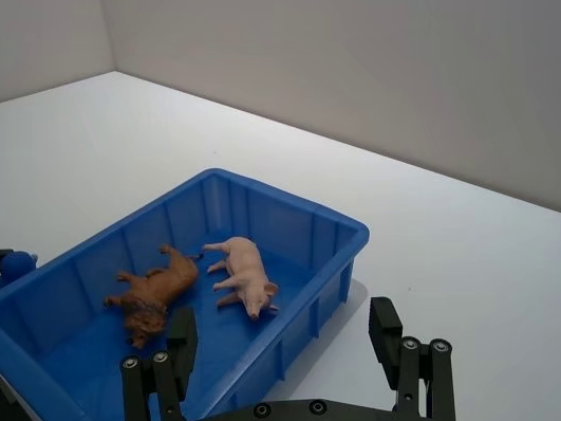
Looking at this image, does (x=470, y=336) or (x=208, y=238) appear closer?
(x=470, y=336)

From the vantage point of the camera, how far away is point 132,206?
484 mm

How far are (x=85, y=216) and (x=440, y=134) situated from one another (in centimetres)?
44.1

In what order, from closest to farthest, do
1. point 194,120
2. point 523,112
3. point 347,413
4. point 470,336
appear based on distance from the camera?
1. point 347,413
2. point 470,336
3. point 523,112
4. point 194,120

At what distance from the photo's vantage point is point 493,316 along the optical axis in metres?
0.354

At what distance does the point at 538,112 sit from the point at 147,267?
43.3 cm

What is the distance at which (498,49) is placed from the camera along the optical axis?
44.4cm

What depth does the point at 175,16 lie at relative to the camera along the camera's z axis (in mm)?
713

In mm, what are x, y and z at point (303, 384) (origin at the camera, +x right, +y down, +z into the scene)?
(17, 127, 305)

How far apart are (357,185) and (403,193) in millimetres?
55

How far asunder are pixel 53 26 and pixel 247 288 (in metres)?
0.713

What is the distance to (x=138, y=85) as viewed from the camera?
81.0 centimetres

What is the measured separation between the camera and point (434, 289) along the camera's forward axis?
38.0cm

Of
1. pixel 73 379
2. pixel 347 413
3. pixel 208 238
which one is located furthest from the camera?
pixel 208 238

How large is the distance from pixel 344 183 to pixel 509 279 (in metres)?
0.213

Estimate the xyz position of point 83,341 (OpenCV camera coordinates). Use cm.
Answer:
(-15.6, 10.4, 32.6)

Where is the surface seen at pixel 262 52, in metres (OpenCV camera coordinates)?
(-0.028, -0.243, 0.635)

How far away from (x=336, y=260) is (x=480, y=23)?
0.321 m

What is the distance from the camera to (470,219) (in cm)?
46.4

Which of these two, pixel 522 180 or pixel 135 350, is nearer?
pixel 135 350

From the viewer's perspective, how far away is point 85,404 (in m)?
0.287

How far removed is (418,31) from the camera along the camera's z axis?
0.485m
